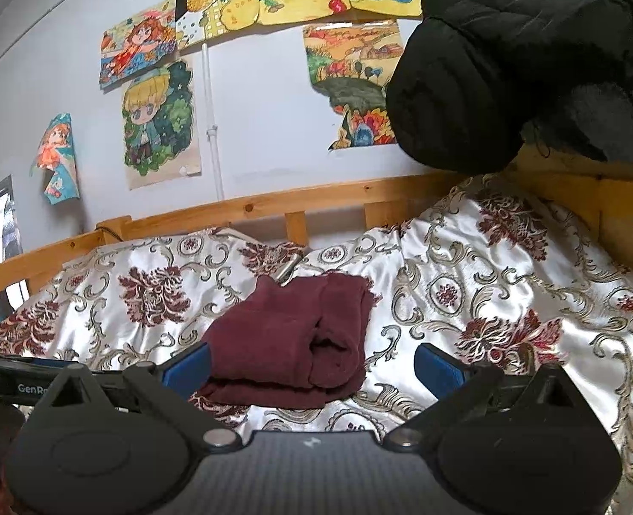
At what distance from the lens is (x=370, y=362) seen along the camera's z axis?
1.281ft

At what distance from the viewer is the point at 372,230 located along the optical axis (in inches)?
28.93

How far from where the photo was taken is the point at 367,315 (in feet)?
1.524

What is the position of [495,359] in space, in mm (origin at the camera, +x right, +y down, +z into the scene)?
(208, 116, 311)

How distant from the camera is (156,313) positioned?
1.796ft

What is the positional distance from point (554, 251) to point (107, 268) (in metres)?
0.863

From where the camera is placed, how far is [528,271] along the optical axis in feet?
1.300

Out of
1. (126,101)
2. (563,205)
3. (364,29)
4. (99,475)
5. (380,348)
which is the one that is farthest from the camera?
(126,101)

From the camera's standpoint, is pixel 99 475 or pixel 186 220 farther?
pixel 186 220

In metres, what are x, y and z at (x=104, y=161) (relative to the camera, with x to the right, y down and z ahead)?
(-0.691, -0.322, 0.836)

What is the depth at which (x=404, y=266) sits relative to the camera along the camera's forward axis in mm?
534

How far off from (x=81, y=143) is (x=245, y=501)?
3.962ft

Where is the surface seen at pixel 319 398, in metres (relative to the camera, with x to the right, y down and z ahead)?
(0.003, 0.147, 0.310)

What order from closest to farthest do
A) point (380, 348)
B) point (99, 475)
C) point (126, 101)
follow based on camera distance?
point (99, 475), point (380, 348), point (126, 101)

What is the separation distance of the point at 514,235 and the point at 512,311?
0.192 meters

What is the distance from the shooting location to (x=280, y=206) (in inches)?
30.36

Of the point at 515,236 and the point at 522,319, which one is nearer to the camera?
the point at 522,319

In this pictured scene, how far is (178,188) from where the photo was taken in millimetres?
844

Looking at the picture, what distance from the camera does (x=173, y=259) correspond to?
0.676 m

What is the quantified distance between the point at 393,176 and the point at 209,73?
0.597m

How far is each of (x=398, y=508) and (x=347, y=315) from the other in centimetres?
36.8

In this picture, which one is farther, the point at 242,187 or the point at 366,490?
the point at 242,187

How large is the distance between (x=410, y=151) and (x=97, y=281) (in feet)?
2.190
